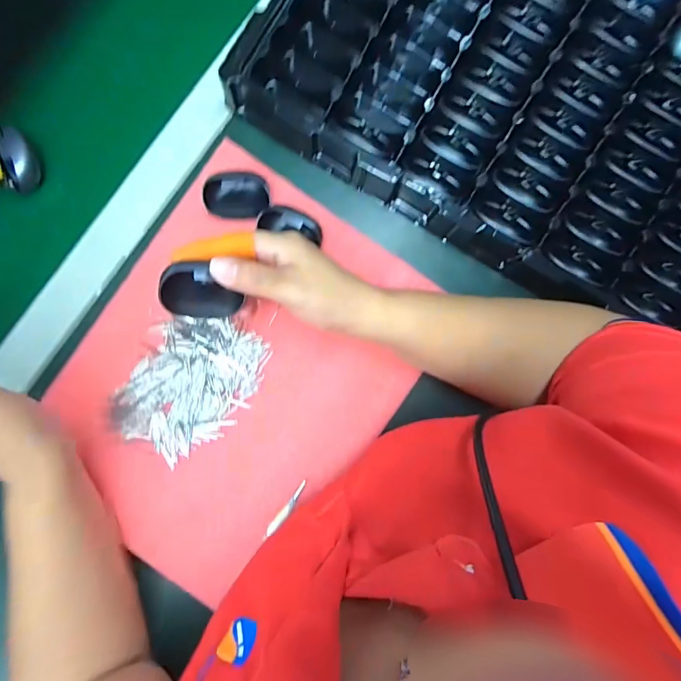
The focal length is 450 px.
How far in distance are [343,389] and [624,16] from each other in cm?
40.5

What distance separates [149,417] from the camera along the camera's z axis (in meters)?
0.398

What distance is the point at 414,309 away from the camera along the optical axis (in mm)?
331

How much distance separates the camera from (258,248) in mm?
321

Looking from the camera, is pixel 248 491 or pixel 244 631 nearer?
pixel 244 631

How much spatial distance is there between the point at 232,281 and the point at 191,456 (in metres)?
0.181

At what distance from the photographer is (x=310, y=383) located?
405mm

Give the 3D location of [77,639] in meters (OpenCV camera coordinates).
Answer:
(-0.199, 0.226, 0.342)

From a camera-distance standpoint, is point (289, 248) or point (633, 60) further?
point (633, 60)

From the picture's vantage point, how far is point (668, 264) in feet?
1.298

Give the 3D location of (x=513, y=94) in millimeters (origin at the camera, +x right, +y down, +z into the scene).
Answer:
(151, -215, 395)

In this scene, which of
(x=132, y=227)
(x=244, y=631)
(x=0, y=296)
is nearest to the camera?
(x=244, y=631)

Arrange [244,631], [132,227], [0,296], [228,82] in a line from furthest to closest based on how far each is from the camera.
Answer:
[0,296] → [132,227] → [228,82] → [244,631]

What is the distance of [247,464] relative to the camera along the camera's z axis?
1.297ft

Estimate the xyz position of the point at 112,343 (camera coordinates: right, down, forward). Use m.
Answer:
(-0.203, 0.003, 0.402)

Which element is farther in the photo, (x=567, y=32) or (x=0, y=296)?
(x=0, y=296)

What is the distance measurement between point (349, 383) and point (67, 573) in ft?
0.862

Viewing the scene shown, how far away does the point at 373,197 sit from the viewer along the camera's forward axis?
0.410 m

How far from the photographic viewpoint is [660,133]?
0.398 metres

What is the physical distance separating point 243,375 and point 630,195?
0.372m

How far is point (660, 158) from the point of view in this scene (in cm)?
38.9

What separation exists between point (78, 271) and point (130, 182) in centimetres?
9.4

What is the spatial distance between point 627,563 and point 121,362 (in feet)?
1.272
